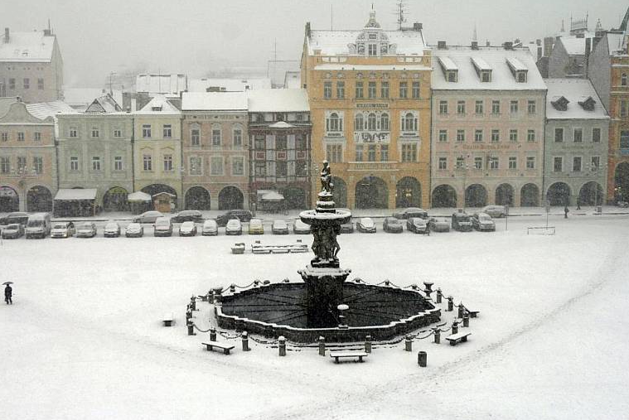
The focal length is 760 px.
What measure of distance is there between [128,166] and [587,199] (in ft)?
132

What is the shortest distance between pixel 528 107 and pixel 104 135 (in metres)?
36.8

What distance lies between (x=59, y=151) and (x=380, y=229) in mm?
28578

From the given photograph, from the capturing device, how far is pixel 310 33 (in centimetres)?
6586

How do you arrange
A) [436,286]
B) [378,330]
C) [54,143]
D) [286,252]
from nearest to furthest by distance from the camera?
[378,330] → [436,286] → [286,252] → [54,143]

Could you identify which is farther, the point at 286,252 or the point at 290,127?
the point at 290,127

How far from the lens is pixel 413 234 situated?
50165 mm

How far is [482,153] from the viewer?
6635 cm

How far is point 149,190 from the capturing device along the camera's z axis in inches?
2551

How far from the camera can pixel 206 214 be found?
61492 millimetres

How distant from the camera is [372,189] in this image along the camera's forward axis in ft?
216

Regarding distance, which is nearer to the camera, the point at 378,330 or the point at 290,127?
the point at 378,330

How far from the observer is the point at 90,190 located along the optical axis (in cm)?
6302

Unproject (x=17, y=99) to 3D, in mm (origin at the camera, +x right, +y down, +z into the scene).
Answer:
(-25092, -9322, 64095)

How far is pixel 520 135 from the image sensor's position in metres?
66.5

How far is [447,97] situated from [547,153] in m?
10.3

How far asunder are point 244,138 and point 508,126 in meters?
23.1

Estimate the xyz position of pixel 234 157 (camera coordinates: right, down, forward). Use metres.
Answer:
(-6.88, -4.47, 64.84)

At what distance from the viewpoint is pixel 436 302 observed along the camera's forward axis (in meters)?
30.1

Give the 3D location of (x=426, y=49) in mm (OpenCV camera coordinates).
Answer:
(9519, -13677, 64387)

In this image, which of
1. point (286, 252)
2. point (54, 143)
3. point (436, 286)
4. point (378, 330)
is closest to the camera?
point (378, 330)

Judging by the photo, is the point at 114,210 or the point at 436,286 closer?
the point at 436,286

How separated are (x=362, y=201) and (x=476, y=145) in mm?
11116
